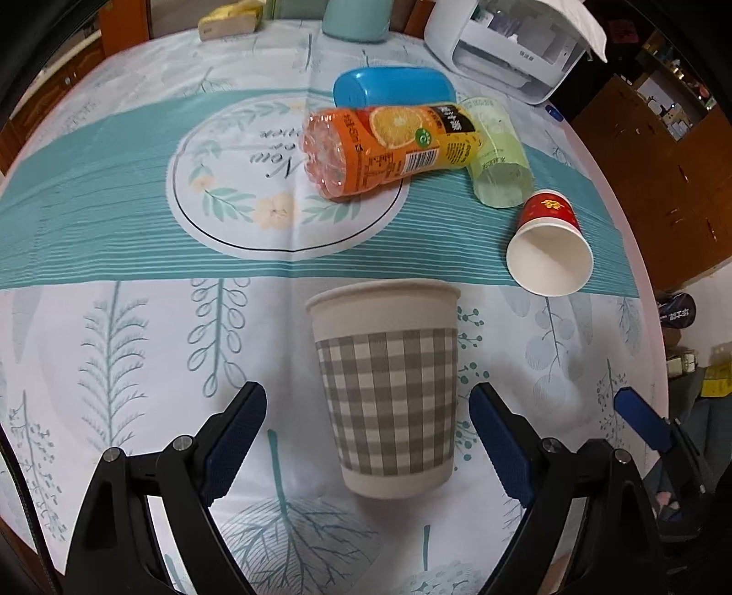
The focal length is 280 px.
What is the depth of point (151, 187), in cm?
15.7
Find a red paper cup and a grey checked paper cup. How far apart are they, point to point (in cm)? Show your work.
Red paper cup: pixel (550, 259), depth ≈ 18.7 cm
Grey checked paper cup: pixel (384, 338), depth ≈ 9.8 cm
Difference across the image ≈ 15.0 cm
Depth difference = 18.7 - 9.8 = 8.9 cm
Straight-line distance = √(difference across the image² + depth difference²) = √(15.0² + 8.9²) = 17.4 cm
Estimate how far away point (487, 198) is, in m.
0.213
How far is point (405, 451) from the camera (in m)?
0.095
